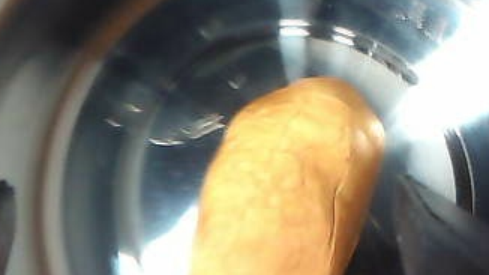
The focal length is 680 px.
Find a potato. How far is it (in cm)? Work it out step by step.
Pixel: (290, 179)
Endpoints: (201, 190), (359, 233)
Size in the image = sqrt((359 - 201)^2 + (233 - 190)^2) = 164 px
True size: about 4.9 cm
Distance = focal length * true size / size in the image = 680 * 4.9 / 164 = 20.3 cm
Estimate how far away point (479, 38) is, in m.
0.228
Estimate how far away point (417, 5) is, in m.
0.241
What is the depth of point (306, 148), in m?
0.201
